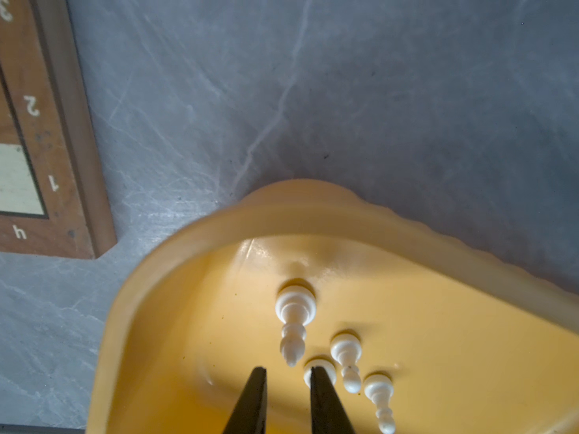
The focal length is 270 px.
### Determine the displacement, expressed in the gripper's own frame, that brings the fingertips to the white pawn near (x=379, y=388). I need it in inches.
2.0 in right / 1.9 in down / 1.2 in forward.

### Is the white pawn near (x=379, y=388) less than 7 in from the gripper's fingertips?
Yes.

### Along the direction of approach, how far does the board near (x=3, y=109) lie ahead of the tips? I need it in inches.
About 1.5 in.

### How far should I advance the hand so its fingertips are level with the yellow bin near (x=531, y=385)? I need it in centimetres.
About 3.1 cm.

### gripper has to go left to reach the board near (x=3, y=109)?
Yes.

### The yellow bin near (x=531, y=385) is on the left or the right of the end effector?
Right.

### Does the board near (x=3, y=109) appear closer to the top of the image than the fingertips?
Yes.

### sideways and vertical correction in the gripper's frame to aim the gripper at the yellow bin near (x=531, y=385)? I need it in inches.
5.3 in right / 1.9 in down.

